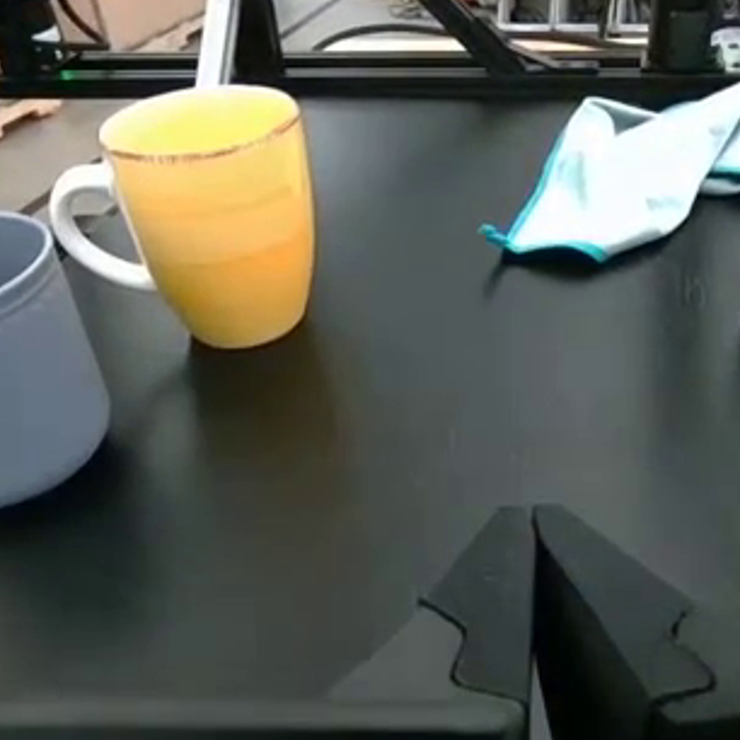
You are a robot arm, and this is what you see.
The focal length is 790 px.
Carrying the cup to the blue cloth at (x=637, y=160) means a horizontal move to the right in the frame.
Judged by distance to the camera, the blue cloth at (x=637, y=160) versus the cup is farther.
